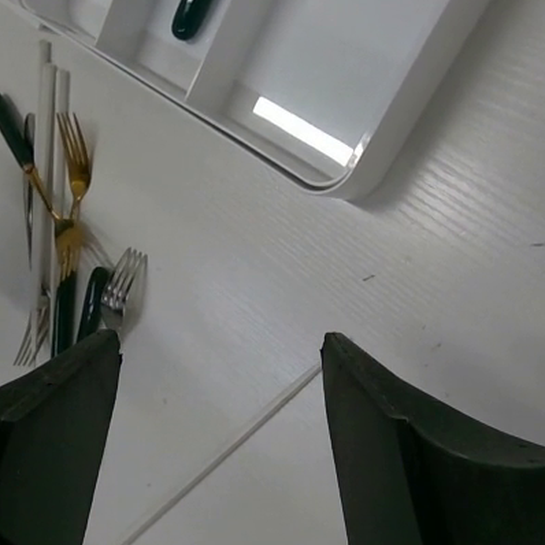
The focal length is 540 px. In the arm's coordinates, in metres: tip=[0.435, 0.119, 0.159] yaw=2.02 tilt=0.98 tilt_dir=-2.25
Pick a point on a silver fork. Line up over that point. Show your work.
Silver fork: pixel (122, 301)
Where the gripper would land: (383, 307)
Offset right in the picture ~ -0.179 m
Offset up in the picture ~ -0.005 m
Picture right, in the arm's axes = (cos(yaw), sin(yaw)) = (cos(2.02), sin(2.02)) = (-0.434, 0.901)
Picture up, in the arm's axes = (-sin(yaw), cos(yaw)) = (-0.901, -0.434)
Move = offset right * picture right + offset up * picture up = -0.179 * (-0.434, 0.901) + (-0.005) * (-0.901, -0.434) = (0.082, -0.159) m
Goal = tip + move = (0.435, 0.119) + (0.082, -0.159) = (0.517, -0.040) m
Length of the move = sqrt(0.082**2 + (-0.159)**2) = 0.179 m
Lined up before the move (within 0.02 m)? 0.179 >= 0.02, so no
